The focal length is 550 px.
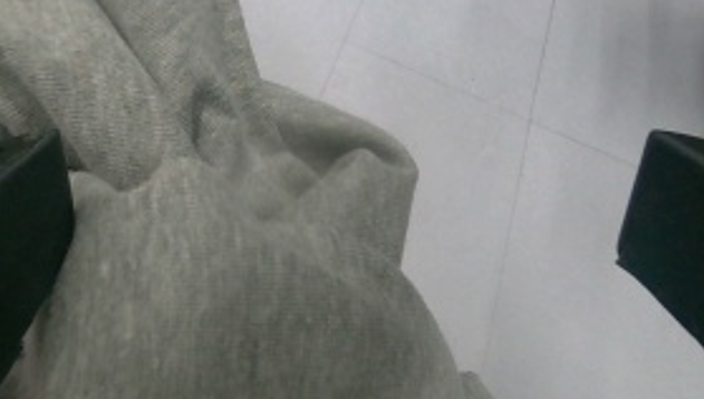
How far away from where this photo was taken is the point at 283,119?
0.140m

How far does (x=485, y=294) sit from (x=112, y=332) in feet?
0.536

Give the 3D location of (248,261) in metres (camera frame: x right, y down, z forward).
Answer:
(-0.017, 0.010, 0.090)

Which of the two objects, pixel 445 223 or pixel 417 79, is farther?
pixel 417 79

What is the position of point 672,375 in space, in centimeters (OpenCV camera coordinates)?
(12.5, 6.9, 22.3)

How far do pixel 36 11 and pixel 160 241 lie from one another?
0.194 feet

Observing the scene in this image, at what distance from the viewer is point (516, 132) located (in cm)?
25.2

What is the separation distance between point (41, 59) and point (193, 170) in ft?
0.118

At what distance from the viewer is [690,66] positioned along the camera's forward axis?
301mm

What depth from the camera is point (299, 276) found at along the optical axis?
0.096 meters

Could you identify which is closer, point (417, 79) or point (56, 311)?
point (56, 311)

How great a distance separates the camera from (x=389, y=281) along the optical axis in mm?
115

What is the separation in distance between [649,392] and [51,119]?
22.5cm

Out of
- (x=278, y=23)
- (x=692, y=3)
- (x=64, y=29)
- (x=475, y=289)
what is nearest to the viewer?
(x=64, y=29)

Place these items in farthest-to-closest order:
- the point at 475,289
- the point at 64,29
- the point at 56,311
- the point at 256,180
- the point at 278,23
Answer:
1. the point at 278,23
2. the point at 475,289
3. the point at 256,180
4. the point at 64,29
5. the point at 56,311

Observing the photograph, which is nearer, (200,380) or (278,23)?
(200,380)

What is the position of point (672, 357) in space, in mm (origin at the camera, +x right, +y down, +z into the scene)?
(127, 63, 226)

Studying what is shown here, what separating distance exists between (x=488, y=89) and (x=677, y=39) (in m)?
0.129

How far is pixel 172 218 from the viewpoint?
8.4 cm

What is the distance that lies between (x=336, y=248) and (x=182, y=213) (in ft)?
0.114

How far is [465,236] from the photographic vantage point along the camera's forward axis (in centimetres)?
22.3

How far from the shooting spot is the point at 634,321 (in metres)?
0.228

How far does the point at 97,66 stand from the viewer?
99 millimetres
